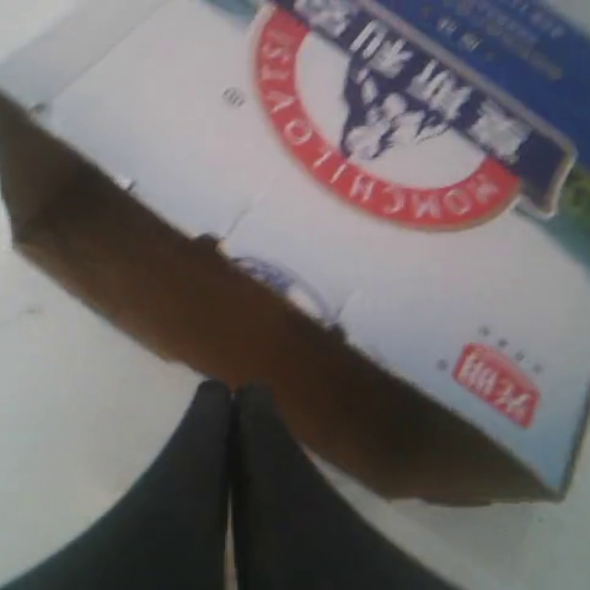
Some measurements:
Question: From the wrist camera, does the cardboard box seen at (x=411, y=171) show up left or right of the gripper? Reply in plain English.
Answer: Going by the photo, right.

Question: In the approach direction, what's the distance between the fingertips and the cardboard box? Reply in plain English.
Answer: 12.6 centimetres from the fingertips.

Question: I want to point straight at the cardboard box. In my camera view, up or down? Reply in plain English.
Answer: That's a move up.

